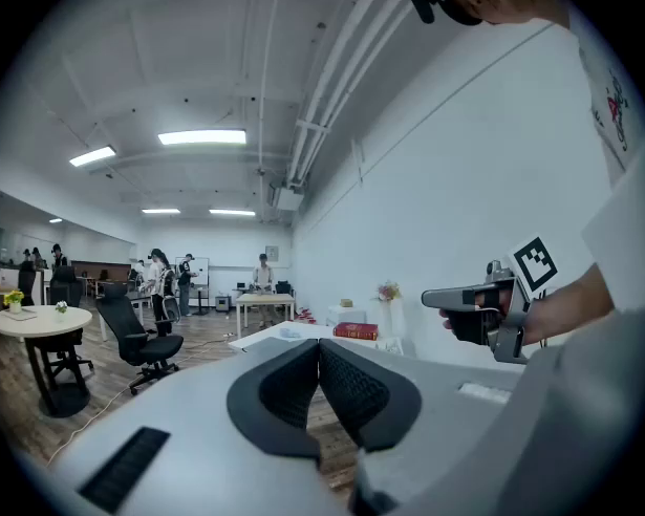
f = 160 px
distance from camera to the spot at pixel (272, 183):
309 cm
the spot at pixel (215, 252) or the spot at pixel (249, 169) in front:
the spot at pixel (249, 169)
dist the spot at pixel (249, 169) to the spot at pixel (215, 252):
323 cm
farther target (the spot at pixel (263, 171), the spot at pixel (223, 187)):
the spot at pixel (223, 187)
sensor-to-spot at pixel (379, 200) distance:
134 cm
lens-to-spot at pixel (382, 208) distance:
130 cm
distance from the spot at pixel (263, 171) to the spot at pixel (272, 183):
65 cm
